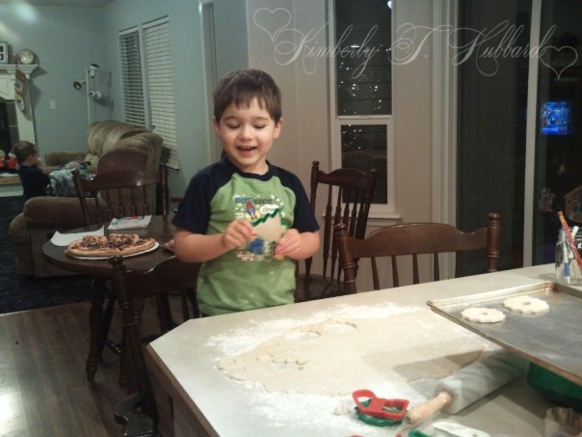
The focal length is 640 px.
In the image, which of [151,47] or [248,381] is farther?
[151,47]

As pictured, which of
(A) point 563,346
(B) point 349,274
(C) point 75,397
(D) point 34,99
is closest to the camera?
(A) point 563,346

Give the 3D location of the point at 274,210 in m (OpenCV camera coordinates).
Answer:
(-0.04, -0.02, 1.43)

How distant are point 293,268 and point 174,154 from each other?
517 cm

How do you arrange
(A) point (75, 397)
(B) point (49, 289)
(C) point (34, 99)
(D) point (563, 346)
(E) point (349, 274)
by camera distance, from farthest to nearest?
(C) point (34, 99), (B) point (49, 289), (A) point (75, 397), (E) point (349, 274), (D) point (563, 346)

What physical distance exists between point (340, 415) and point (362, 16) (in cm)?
294

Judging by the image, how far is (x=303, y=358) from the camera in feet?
3.53

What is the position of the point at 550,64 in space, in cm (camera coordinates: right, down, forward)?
(119, -71, 292)

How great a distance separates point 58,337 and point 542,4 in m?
3.04

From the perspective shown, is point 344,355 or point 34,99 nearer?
point 344,355

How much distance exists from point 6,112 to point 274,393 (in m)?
9.09

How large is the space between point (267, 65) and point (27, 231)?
2.30m

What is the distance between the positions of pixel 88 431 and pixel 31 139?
7.26m

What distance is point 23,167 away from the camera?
5.75m

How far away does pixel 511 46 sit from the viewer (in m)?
3.11

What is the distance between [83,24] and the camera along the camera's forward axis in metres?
9.16

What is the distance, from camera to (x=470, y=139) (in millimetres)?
3375

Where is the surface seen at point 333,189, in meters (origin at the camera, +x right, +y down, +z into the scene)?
(0.25, -0.17, 3.68)

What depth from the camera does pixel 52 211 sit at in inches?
183

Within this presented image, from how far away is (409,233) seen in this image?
5.57 feet

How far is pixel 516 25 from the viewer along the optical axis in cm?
306

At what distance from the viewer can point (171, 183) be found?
6.65 m

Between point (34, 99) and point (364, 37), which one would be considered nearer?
point (364, 37)
